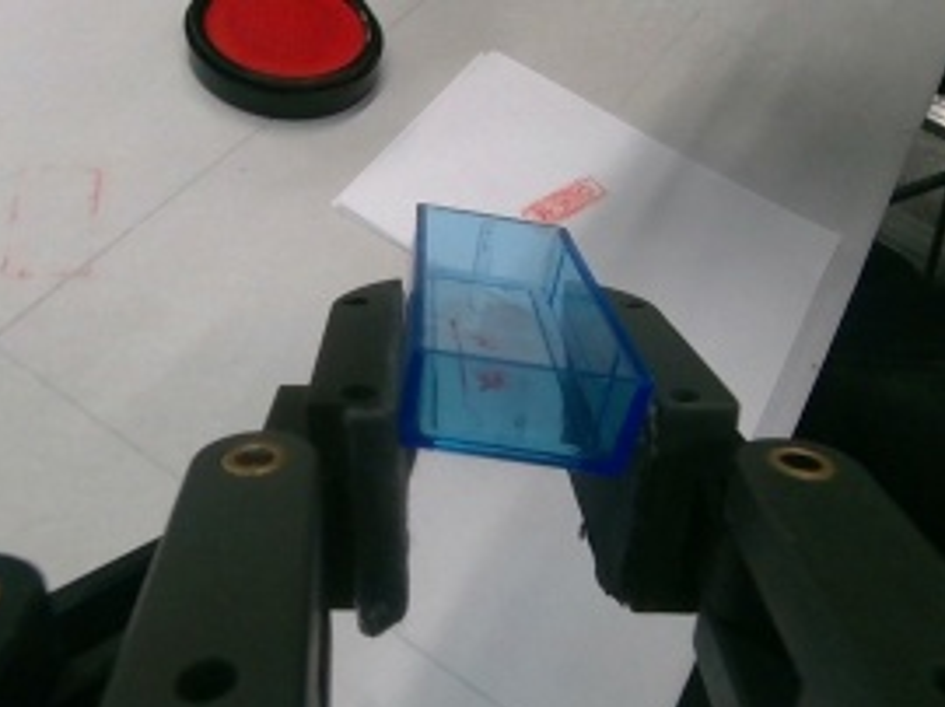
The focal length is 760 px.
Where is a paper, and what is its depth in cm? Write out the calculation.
Pixel: (509, 148)
Edges: (409, 125), (793, 335)
Size in the image = sqrt((793 - 409)^2 + (335 - 125)^2) = 438 px
True size ≈ 15.0 cm
Distance = focal length * true size / size in the image = 760 * 15.0 / 438 = 26.0 cm
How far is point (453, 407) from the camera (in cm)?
8.3
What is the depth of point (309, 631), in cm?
5.5
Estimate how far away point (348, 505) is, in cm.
8.3
